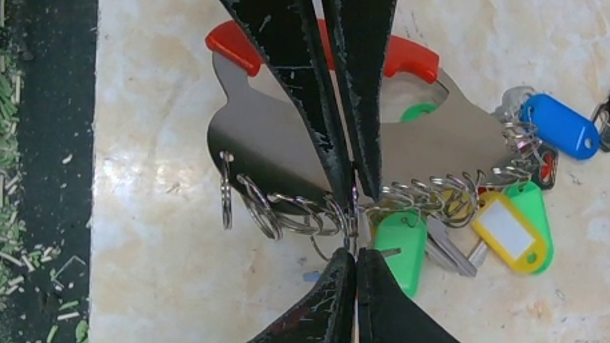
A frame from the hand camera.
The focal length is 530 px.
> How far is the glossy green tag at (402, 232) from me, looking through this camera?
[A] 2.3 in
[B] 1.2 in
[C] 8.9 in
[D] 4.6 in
[C] 8.9 in
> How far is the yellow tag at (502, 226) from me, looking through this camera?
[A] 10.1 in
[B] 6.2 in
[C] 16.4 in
[A] 10.1 in
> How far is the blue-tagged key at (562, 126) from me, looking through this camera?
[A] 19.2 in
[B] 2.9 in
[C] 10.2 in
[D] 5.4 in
[C] 10.2 in
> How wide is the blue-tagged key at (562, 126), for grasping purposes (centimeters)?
2.0 cm
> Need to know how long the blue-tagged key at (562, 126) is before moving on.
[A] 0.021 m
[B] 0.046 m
[B] 0.046 m
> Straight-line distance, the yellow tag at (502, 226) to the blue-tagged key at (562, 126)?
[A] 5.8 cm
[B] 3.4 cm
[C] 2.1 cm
[A] 5.8 cm
